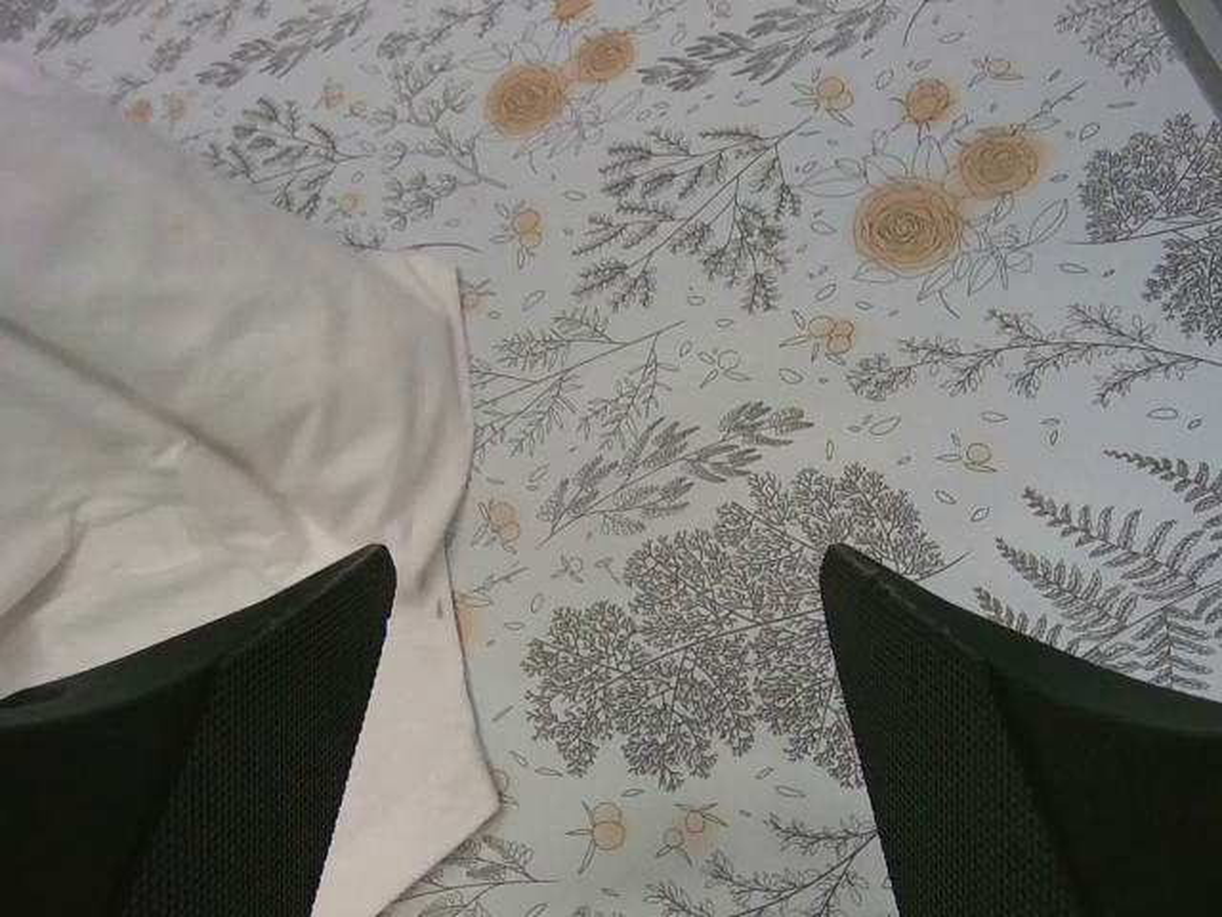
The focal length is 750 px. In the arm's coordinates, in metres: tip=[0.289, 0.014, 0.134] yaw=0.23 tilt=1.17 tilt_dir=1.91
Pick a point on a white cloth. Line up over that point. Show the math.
White cloth: at (235, 400)
Going straight down, the gripper lands at: (696, 618)
Offset right in the image ≈ -0.153 m
Offset up in the image ≈ 0.073 m
Image right, in the arm's axes = (cos(yaw), sin(yaw)) = (cos(0.23), sin(0.23)) = (0.974, 0.228)
Image up, in the arm's axes = (-sin(yaw), cos(yaw)) = (-0.228, 0.974)
Move = offset right · image right + offset up · image up = -0.153 · (0.974, 0.228) + 0.073 · (-0.228, 0.974) = (-0.166, 0.036) m
Goal = tip + move = (0.289, 0.014) + (-0.166, 0.036) = (0.123, 0.050) m
Distance to move = √((-0.166)² + 0.036²) = 0.170 m
Already lined up (within 0.02 m)? 0.170 ≥ 0.02, so no
